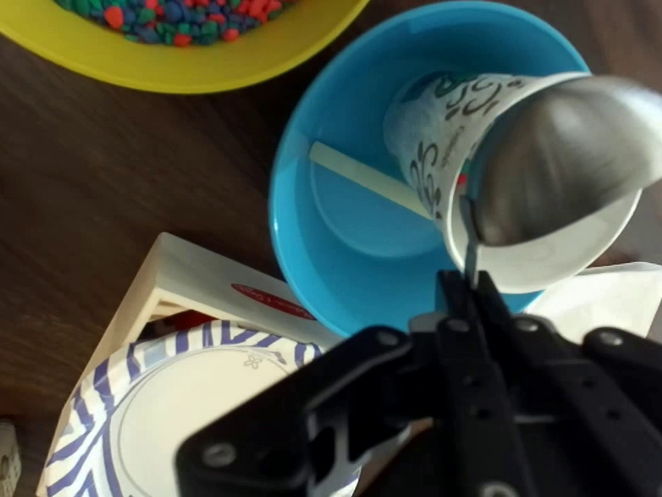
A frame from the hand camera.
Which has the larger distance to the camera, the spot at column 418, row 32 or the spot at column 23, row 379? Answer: spot at column 23, row 379
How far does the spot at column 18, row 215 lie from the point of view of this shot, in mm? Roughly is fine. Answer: 263
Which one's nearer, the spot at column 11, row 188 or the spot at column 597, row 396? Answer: spot at column 597, row 396
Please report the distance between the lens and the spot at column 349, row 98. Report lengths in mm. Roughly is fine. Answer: 267
